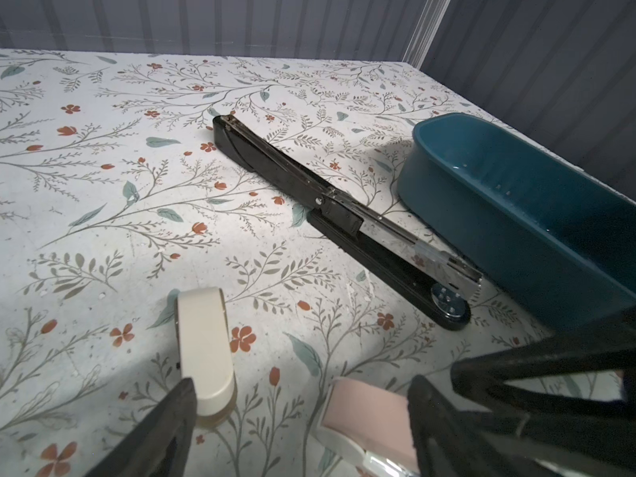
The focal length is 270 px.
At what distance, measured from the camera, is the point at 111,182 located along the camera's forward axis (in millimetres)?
216

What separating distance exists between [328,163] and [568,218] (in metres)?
0.283

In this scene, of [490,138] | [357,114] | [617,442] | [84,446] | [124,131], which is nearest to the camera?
[617,442]

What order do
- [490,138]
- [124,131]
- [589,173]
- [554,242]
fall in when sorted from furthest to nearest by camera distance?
[589,173] → [490,138] → [124,131] → [554,242]

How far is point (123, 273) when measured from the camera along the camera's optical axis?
17.2cm

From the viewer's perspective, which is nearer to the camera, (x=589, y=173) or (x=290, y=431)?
(x=290, y=431)

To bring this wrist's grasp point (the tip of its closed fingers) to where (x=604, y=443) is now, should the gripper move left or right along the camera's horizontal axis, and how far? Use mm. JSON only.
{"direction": "right", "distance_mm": 84}

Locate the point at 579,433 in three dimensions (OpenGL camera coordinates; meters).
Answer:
(0.074, -0.052, -0.081)

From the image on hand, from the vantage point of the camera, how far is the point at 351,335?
7.44 inches

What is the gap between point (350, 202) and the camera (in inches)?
9.42

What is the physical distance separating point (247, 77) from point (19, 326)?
1.317ft

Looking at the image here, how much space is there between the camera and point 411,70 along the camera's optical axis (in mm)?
679

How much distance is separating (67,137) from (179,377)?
0.241 metres

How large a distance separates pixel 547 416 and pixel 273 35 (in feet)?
2.038

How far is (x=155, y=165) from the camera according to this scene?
243mm

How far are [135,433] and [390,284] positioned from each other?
0.190 meters

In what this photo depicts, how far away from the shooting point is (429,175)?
263 millimetres

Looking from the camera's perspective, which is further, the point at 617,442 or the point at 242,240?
the point at 242,240

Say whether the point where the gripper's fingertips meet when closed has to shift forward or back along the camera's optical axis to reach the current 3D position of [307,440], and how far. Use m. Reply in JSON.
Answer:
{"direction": "forward", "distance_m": 0.050}

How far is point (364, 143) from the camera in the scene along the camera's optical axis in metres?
0.373

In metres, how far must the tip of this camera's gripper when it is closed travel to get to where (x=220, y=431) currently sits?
0.074

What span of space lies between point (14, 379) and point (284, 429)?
0.138m

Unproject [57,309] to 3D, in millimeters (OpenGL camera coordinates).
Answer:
(-153, -39, -148)

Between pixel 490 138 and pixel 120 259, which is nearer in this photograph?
pixel 120 259

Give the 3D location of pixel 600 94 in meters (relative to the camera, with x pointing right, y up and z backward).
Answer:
(0.511, 0.245, -0.519)

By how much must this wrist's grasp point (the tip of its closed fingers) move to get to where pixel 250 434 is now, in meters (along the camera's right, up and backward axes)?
(-0.029, -0.045, -0.044)

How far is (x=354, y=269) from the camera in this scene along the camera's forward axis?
0.227 meters
